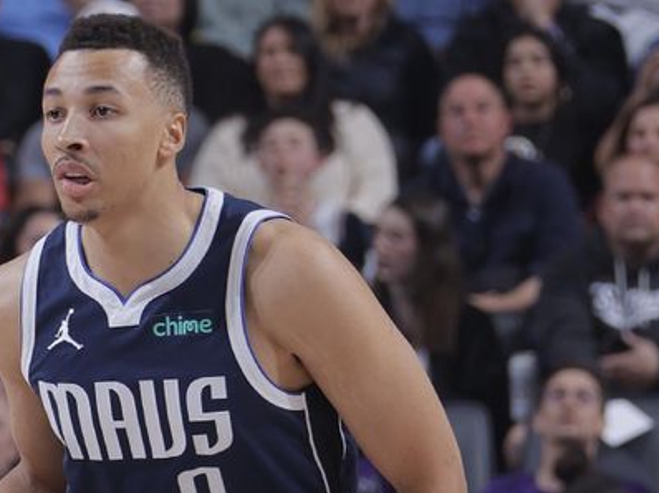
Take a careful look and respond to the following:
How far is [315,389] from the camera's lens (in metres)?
8.19

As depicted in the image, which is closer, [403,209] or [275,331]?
[275,331]

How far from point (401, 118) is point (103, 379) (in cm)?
1187

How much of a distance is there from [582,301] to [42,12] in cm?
460

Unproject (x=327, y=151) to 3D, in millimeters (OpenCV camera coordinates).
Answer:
(-9, -339, 18458)

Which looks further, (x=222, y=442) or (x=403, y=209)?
(x=403, y=209)

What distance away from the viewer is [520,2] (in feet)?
65.3

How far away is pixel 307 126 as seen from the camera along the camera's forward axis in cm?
1835

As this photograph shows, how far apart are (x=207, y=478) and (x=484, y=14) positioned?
1182cm

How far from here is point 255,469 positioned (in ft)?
26.8

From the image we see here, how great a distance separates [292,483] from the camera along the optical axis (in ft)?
26.9

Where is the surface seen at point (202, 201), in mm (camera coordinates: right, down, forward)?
(-205, -74, 8381)

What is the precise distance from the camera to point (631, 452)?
1652 cm

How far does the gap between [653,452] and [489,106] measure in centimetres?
208

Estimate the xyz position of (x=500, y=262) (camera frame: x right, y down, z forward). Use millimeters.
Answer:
(609, 56, 18470)

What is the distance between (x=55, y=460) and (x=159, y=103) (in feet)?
3.30

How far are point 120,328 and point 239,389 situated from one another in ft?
0.86

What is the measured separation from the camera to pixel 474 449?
16.4 meters

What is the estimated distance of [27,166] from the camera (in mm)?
19341

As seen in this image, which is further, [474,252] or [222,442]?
[474,252]
